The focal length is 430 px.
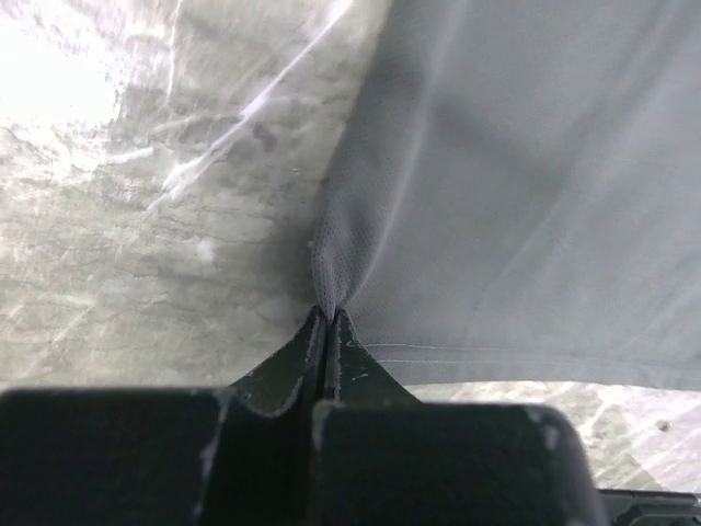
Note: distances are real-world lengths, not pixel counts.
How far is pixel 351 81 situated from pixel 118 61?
0.060 metres

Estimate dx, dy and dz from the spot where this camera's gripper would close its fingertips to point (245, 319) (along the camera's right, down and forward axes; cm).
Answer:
(-3.1, 0.2, 0.5)

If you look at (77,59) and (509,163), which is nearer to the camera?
(77,59)

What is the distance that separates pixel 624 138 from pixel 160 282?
17.6 cm

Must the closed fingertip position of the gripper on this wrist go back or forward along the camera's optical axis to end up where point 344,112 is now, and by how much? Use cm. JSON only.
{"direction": "back", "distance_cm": 2.3}

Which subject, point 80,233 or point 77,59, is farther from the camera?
point 80,233

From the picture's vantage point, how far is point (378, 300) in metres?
0.167

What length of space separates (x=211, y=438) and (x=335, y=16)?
0.112 m

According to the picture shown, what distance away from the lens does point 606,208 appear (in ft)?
0.589

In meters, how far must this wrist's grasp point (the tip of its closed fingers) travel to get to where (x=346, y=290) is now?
0.011

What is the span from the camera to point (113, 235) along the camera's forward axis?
0.125m

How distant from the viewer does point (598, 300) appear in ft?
0.692

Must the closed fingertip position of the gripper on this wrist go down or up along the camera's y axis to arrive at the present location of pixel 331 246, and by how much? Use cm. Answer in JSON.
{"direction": "up", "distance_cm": 2.4}

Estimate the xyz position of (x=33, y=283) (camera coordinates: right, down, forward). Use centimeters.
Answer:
(-9.3, 0.5, 12.5)

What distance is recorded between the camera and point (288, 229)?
14.1 centimetres

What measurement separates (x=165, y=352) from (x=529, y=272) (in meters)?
0.149

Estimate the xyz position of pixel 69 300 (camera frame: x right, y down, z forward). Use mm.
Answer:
(-86, 11, 131)

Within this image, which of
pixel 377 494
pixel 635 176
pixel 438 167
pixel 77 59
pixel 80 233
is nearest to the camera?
pixel 377 494

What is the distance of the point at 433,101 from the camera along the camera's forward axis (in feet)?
0.431

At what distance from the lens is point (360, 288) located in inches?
6.24

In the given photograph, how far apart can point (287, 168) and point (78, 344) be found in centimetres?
9.0

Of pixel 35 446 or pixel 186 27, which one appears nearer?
pixel 35 446

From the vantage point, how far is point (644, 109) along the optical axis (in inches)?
6.21

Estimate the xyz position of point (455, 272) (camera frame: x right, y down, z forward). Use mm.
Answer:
(42, 3, 171)

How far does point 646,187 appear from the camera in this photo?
7.13 inches

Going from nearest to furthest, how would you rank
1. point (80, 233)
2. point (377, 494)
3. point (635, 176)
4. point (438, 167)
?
point (377, 494)
point (80, 233)
point (438, 167)
point (635, 176)

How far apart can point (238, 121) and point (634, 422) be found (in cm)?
32.5
